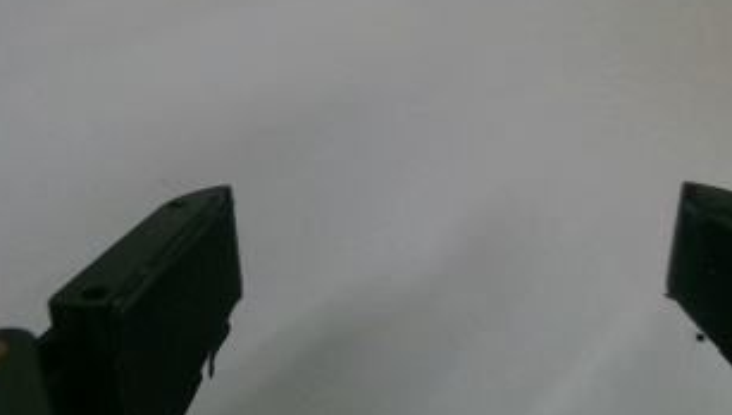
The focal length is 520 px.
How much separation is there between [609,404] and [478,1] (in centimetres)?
16.8

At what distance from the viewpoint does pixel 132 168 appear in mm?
163

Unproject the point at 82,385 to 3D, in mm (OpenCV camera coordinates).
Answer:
(-33, 21, 64)

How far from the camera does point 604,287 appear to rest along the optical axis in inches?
5.78

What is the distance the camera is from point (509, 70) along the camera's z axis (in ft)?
0.644

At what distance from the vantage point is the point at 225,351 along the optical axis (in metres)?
0.133

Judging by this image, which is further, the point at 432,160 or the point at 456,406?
the point at 432,160

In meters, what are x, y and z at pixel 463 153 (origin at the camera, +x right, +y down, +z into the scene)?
(0.033, -0.018, 0.172)

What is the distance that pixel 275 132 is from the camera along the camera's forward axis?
173 mm

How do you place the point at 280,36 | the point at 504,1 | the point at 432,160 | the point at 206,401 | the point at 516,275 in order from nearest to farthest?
the point at 206,401 → the point at 516,275 → the point at 432,160 → the point at 280,36 → the point at 504,1

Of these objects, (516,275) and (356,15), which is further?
(356,15)

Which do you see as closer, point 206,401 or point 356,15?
point 206,401

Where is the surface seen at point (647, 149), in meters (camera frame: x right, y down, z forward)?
(0.100, -0.021, 0.177)

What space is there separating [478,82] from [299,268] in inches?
3.90

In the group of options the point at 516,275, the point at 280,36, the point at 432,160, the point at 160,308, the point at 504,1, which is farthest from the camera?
the point at 504,1

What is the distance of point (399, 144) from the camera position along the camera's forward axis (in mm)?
173

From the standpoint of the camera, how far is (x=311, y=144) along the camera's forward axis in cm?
17.1

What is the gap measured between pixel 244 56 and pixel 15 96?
0.247 feet

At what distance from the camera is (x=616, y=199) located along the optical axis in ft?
0.539

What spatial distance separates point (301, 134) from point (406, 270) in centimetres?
5.9

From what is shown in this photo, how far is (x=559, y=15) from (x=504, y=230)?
0.118 m

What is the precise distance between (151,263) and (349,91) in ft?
0.419

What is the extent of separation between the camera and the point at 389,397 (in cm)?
12.9
